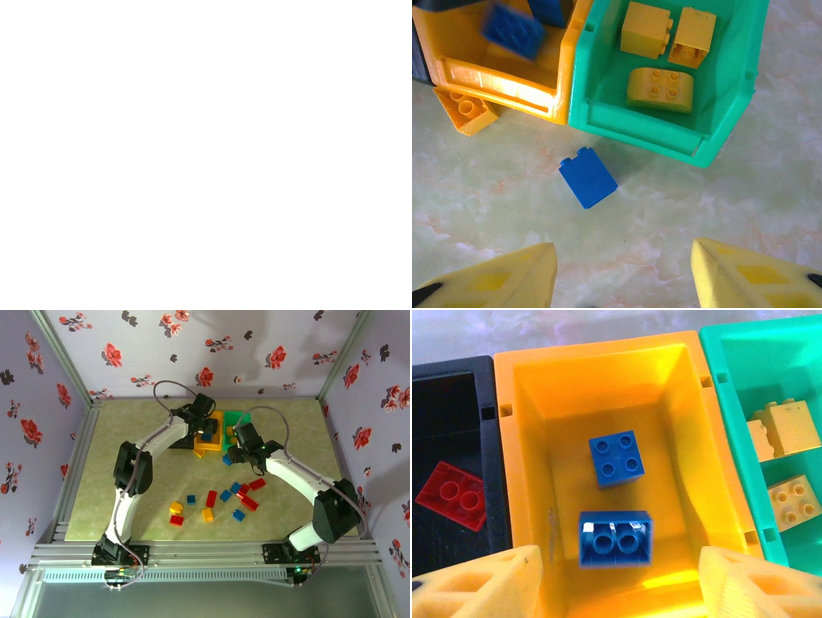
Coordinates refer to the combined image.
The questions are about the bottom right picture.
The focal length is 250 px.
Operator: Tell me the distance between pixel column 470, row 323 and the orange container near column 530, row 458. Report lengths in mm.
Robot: 172
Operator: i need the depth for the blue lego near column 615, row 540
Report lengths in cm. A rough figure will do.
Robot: 16
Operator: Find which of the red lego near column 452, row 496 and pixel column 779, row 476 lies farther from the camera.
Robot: pixel column 779, row 476
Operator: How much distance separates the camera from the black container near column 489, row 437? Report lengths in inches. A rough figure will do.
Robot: 5
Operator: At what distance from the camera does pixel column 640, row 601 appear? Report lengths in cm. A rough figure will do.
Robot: 16
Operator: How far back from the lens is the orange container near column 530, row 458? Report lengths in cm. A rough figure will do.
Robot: 14
